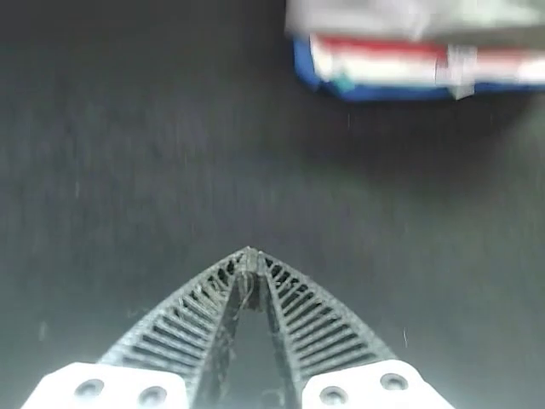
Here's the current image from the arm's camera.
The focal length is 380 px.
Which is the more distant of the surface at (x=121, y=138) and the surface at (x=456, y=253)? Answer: The surface at (x=121, y=138)
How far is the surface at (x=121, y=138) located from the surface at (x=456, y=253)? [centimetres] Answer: Approximately 25.0 cm
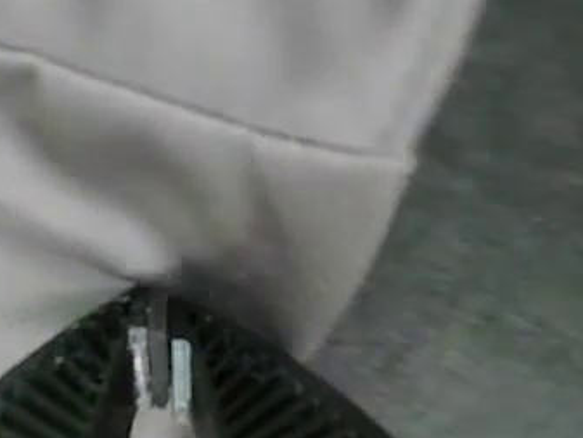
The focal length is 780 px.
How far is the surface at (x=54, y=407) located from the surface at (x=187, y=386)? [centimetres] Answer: Approximately 2.3 cm
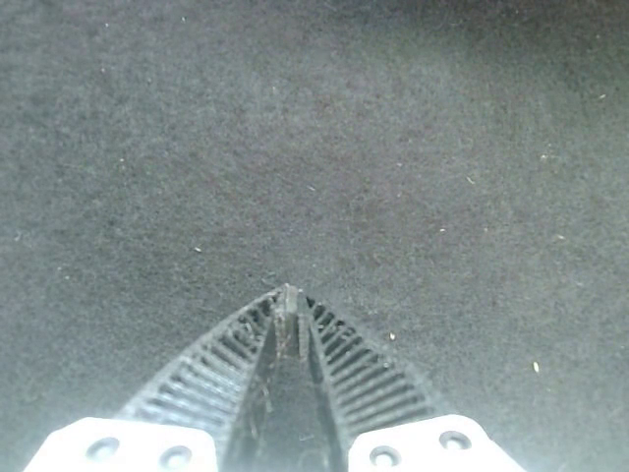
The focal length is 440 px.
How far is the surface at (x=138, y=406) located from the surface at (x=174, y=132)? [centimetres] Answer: Approximately 10.4 cm
